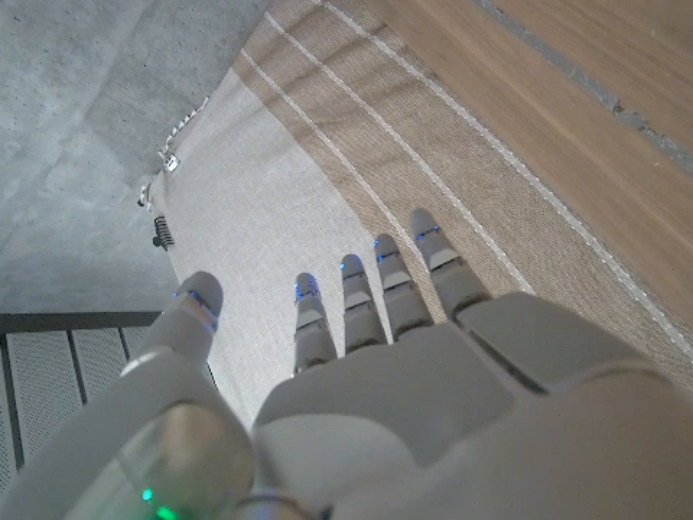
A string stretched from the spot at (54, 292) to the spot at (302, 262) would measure 105.1 centimetres.
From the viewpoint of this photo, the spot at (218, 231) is 85.5 centimetres away.
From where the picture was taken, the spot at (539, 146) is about 43.7 centimetres away.
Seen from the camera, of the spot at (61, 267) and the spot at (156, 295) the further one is the spot at (156, 295).
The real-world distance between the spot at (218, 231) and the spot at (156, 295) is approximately 84.2 centimetres.
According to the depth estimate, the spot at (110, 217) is 105.9 centimetres from the camera.
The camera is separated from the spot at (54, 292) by 114.5 centimetres.
